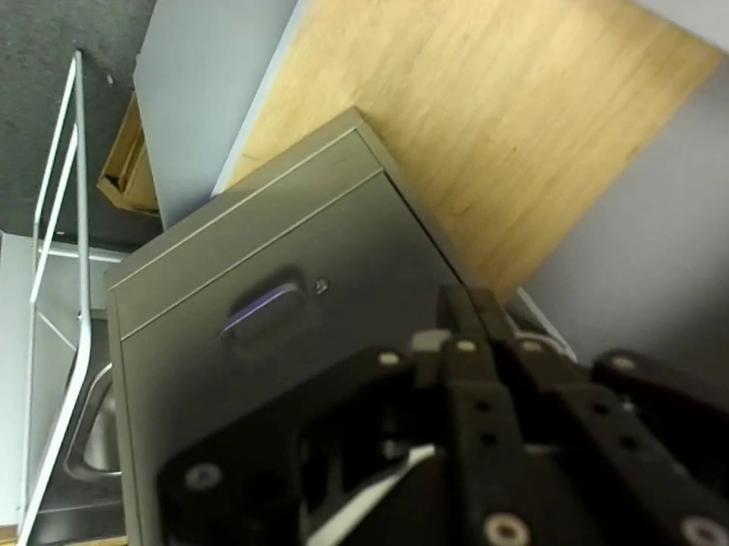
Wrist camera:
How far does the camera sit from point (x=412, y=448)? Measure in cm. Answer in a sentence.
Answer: Point (x=412, y=448) has a depth from the camera of 12.7 centimetres.
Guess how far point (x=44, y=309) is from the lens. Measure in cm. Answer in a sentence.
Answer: Relative to the camera, point (x=44, y=309) sits at a depth of 171.0 centimetres.
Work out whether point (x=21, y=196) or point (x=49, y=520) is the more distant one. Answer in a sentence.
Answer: Ranking point (x=21, y=196) and point (x=49, y=520) by depth, the farther comes out as point (x=21, y=196).
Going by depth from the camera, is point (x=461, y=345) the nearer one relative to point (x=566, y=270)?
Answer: yes
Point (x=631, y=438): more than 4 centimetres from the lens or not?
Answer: yes
